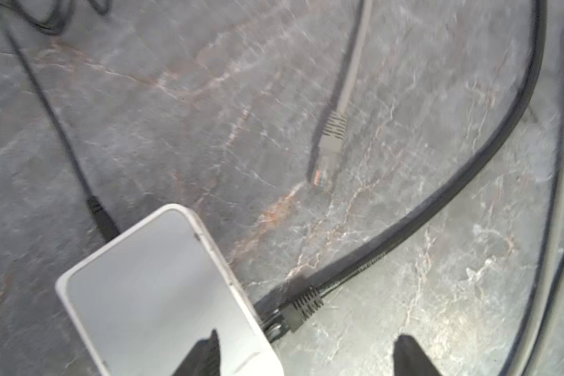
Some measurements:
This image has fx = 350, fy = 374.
- In comparison with the switch near x=166, y=312, is the ribbed black plug near x=299, y=310 positioned left or right in the photo?
- Right
- Moving 6.5 in along the pointing direction, do the gripper's fingertips overshoot the ribbed black plug near x=299, y=310? Write 1 for yes and 0 for no.
- 1
